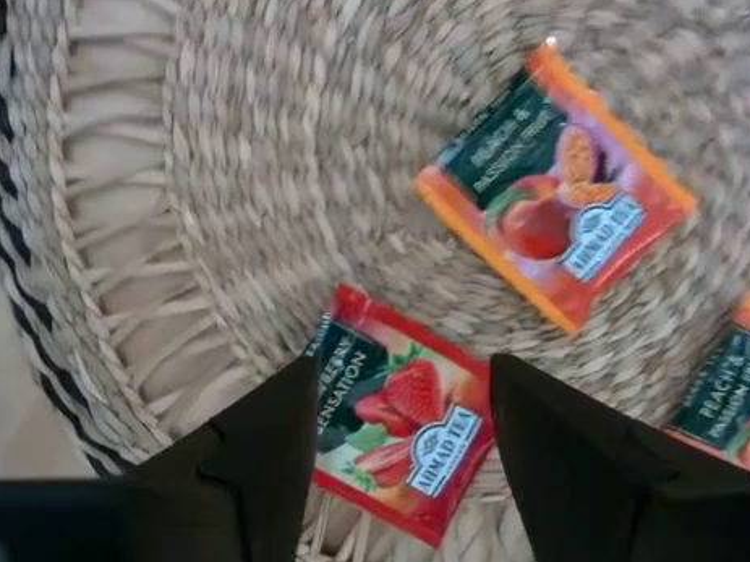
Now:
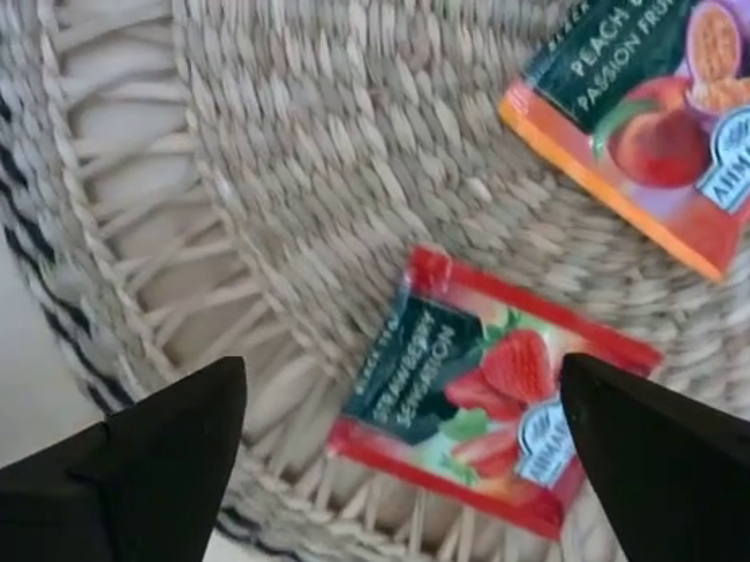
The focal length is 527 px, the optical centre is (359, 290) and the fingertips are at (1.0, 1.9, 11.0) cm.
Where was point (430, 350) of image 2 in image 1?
[344, 370]
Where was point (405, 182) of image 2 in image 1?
[338, 231]
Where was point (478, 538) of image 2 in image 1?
[372, 543]
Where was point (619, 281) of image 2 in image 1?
[502, 328]
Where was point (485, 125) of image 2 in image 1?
[404, 194]
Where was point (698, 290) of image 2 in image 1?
[563, 342]
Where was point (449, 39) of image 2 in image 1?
[383, 126]
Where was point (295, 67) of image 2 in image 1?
[259, 130]
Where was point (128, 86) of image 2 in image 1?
[119, 127]
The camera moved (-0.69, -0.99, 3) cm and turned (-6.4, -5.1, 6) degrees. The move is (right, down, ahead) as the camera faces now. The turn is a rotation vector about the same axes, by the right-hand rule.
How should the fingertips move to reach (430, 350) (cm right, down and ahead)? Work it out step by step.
Match in image 1: (344, 370)
Lens distortion: small
With the camera's turn undone = (344, 370) rotated by (6.4, 5.1, -6) degrees = (396, 309)
Parallax in y = 309 - 350 = -41 px
Pixels from centre = 309 - 290 = 19 px
Depth = (focal length × move down - pixels from centre × move ahead) / parallax = (527 × (-0.99) - 19 × 3) / (-41) = (-521.73 - 57) / (-41) = -578.73 / (-41) = 14.1 cm
Right of the camera = (x - centre x) × depth / focal length = (430 - 359) × 14.1 / 527 = 1.9 cm
Down from the camera = (y - centre y) × depth / focal length = (350 - 290) × 14.1 / 527 = 1.6 cm
From the fingertips = (right, down, depth) - fingertips = (1.9, 1.6, 14.1) - (1.0, 1.9, 11.0) = (0.9, -0.3, 3.1) cm
Is that point where the fingertips would close? no
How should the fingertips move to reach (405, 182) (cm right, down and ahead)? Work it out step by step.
Match in image 1: (338, 231)
Lens distortion: small
With the camera's turn undone = (338, 231) rotated by (6.4, 5.1, -6) degrees = (376, 171)
Parallax in x = 376 - 405 = -29 px
Pixels from centre = 376 - 359 = 17 px
Depth = (focal length × move right - pixels from centre × move ahead) / parallax = (527 × (-0.69) - 17 × 3) / (-29) = (-363.63 - 51) / (-29) = -414.63 / (-29) = 14.3 cm
Right of the camera = (x - centre x) × depth / focal length = (405 - 359) × 14.3 / 527 = 1.2 cm
Down from the camera = (y - centre y) × depth / focal length = (182 - 290) × 14.3 / 527 = -2.9 cm
From the fingertips = (right, down, depth) - fingertips = (1.2, -2.9, 14.3) - (1.0, 1.9, 11.0) = (0.2, -4.8, 3.3) cm
Is that point where the fingertips would close? no
